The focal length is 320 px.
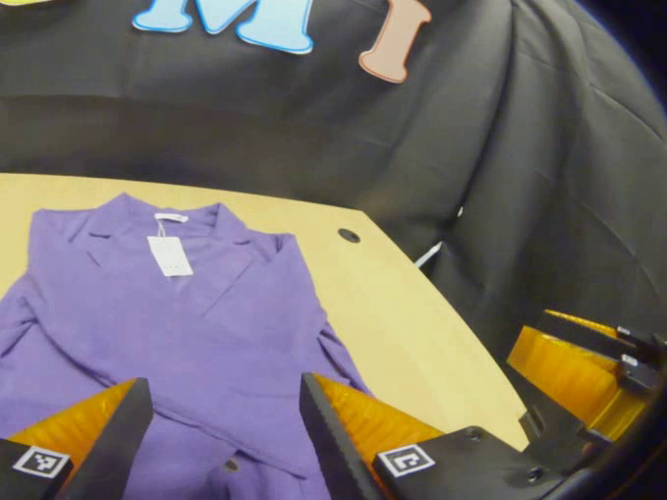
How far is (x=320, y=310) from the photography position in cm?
43.8

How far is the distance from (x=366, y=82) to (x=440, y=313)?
627mm

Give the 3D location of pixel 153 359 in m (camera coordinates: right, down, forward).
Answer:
(-0.167, 0.125, 0.252)

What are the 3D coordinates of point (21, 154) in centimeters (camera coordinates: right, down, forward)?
(-65.5, -25.6, 40.1)

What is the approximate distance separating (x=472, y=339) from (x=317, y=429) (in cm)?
60.6

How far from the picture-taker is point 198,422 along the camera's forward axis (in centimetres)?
22.3

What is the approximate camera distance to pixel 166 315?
0.309 metres

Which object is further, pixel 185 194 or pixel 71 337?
pixel 185 194

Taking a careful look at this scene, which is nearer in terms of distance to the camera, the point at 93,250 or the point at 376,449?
the point at 376,449

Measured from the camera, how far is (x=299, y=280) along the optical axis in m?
0.473

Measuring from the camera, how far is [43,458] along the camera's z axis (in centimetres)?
3.8

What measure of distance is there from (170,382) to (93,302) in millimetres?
143

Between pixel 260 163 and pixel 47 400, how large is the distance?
26.70 inches

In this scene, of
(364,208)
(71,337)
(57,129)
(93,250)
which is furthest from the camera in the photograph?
(364,208)

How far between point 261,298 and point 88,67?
62.6cm

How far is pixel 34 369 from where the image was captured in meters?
0.178

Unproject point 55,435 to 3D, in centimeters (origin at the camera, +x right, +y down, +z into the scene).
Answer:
(-8.4, 7.4, 5.5)

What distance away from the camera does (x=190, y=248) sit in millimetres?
457

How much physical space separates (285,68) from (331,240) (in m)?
0.451

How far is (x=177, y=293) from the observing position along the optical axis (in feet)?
1.203

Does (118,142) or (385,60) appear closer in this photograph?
(118,142)

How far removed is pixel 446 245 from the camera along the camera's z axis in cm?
98.8

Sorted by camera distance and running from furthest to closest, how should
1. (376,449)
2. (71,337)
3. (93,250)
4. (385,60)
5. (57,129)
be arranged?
(385,60), (57,129), (93,250), (71,337), (376,449)
